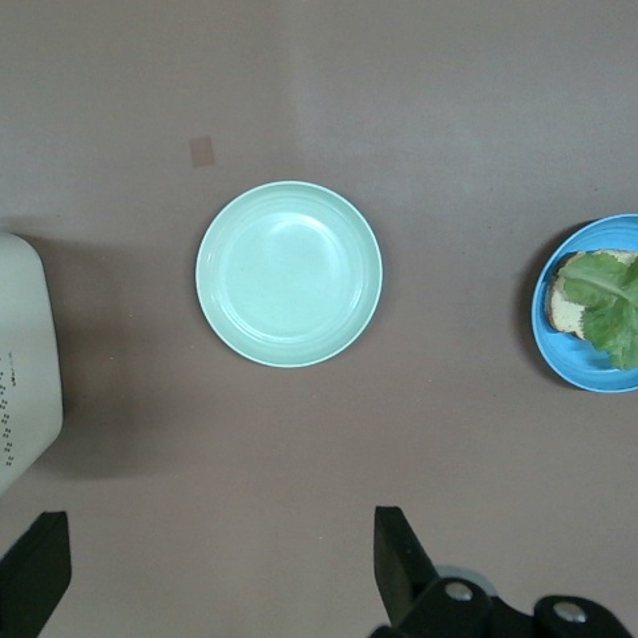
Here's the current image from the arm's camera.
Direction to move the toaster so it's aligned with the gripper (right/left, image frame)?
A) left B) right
B) right

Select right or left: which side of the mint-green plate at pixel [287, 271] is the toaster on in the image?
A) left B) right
A) left

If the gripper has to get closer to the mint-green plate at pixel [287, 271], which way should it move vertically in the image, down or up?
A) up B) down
A) up

